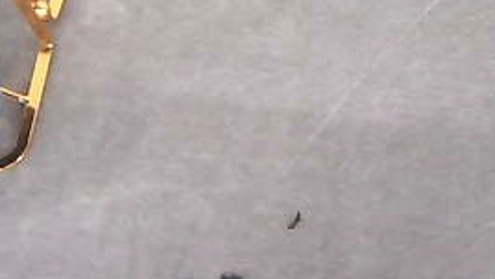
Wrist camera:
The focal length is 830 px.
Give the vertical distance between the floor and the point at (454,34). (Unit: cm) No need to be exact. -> 0 centimetres
